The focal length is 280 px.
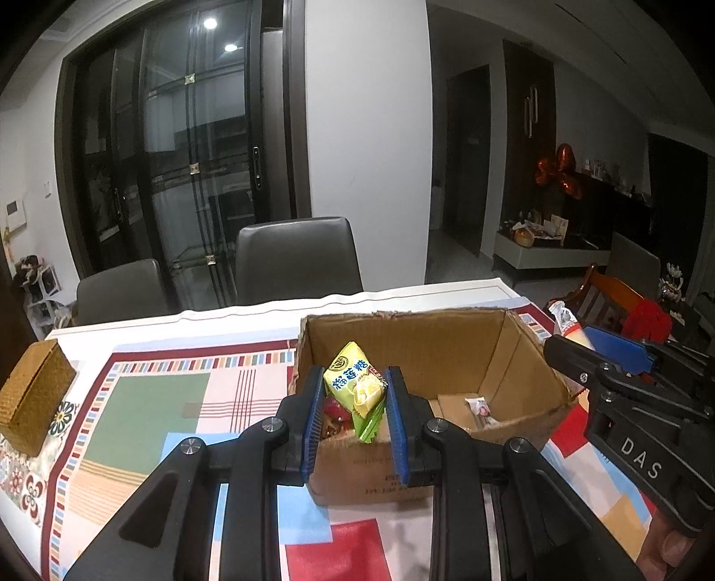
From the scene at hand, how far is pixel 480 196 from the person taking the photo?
96.90 inches

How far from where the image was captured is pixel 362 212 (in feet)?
4.10

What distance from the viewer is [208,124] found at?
0.98 m

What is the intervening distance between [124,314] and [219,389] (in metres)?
0.50

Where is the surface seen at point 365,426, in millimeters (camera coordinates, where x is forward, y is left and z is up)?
(108, -5, -51)

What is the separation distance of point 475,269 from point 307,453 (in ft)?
8.79

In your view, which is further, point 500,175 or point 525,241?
point 500,175

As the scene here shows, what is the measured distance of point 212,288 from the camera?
1440 mm

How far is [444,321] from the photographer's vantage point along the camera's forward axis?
281 millimetres

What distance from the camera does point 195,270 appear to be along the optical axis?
4.474 ft

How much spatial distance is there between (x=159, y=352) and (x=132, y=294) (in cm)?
30.6

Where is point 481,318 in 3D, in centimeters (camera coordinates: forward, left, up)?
(28.1, -14.1, -1.6)

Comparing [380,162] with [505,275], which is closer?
[380,162]

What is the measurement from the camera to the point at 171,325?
526 mm

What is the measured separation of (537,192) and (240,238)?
8.417 ft

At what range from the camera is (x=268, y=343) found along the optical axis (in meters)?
0.47

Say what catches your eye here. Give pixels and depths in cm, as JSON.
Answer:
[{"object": "desk", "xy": [148, 402], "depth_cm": 33.4}, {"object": "small white wrapped sweet", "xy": [481, 407], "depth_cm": 30.0}, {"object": "open cardboard box", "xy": [527, 353], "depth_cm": 24.1}, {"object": "yellow candy packet", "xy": [354, 385], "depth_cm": 10.9}]

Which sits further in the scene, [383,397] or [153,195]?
[153,195]
